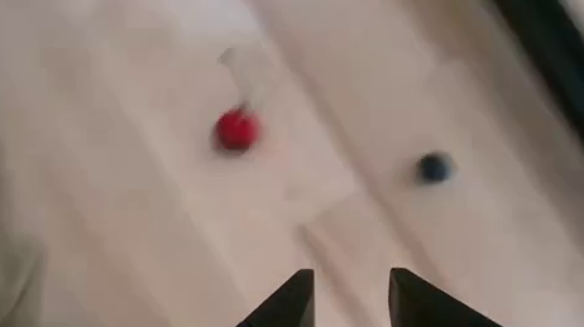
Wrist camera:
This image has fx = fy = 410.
- How far does the camera sit from the red cherry at (x=235, y=126)? (in cm)
- 21.0 cm.
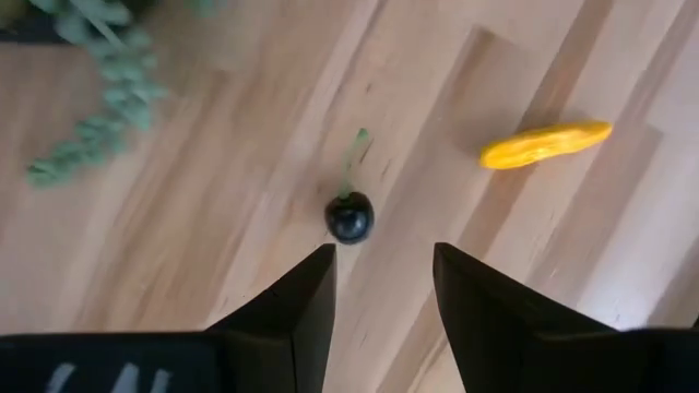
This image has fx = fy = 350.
- How far does the camera sit from the dark cherry at (x=347, y=211)? (in cm)
- 16.3 cm.
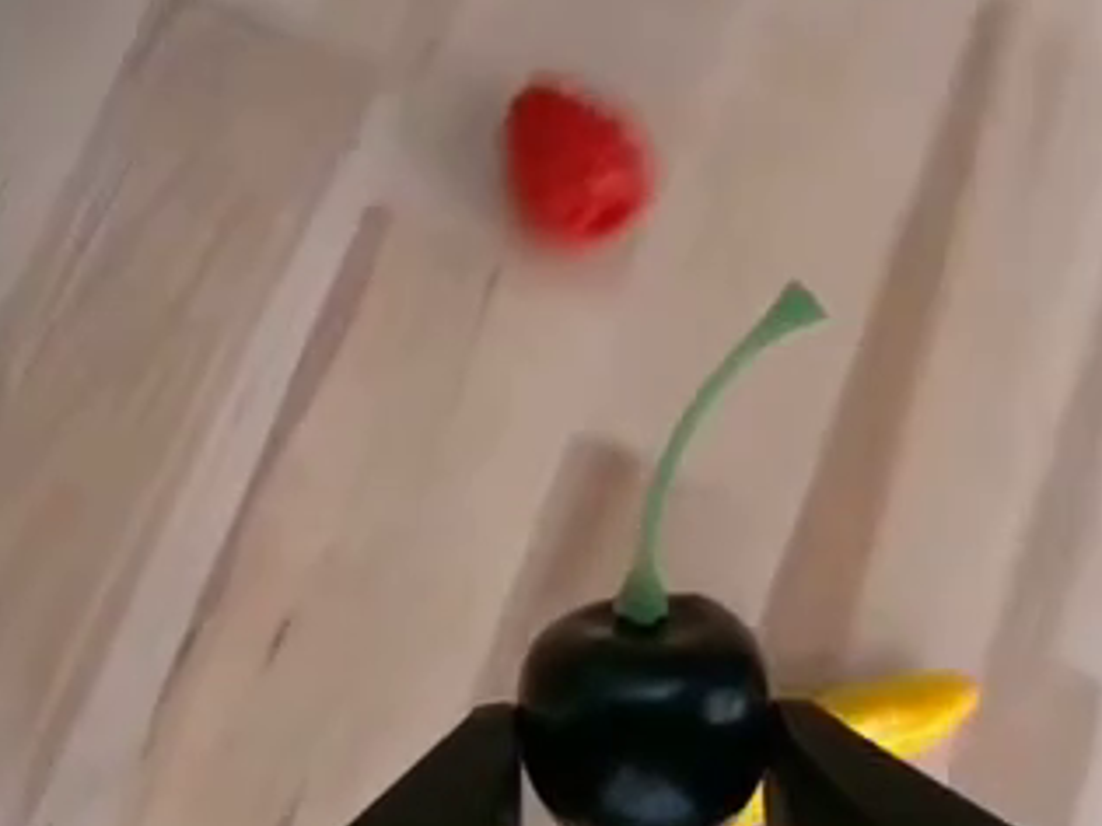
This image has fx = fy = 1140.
- How far does the camera sit from the red berry at (x=578, y=169)? (in cm)
- 17.8 cm.
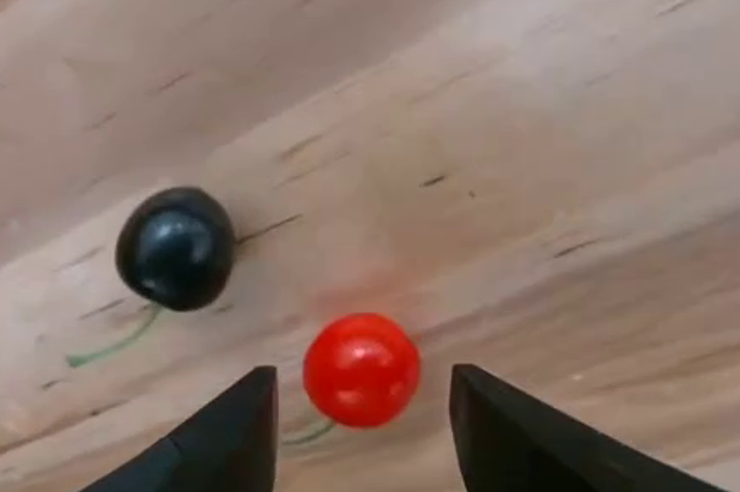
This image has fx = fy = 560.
- How far does the camera sit from the red ball at (x=363, y=361)? (in cm)
- 11.6 cm.
